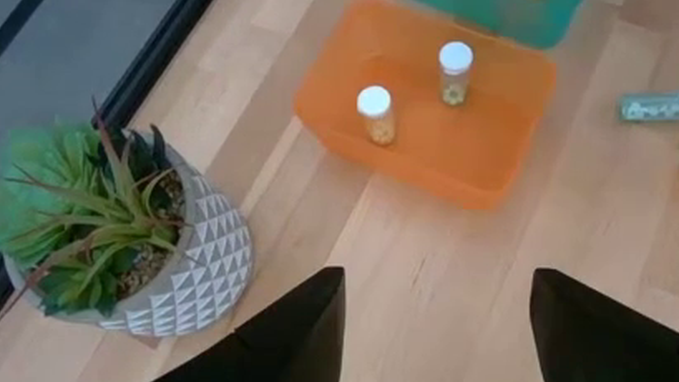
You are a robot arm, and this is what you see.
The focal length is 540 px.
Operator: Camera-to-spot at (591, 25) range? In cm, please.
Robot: Roughly 49.3 centimetres.
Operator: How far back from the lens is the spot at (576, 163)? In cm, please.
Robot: Roughly 44.7 centimetres.
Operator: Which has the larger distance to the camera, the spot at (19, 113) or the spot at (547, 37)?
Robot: The spot at (19, 113).
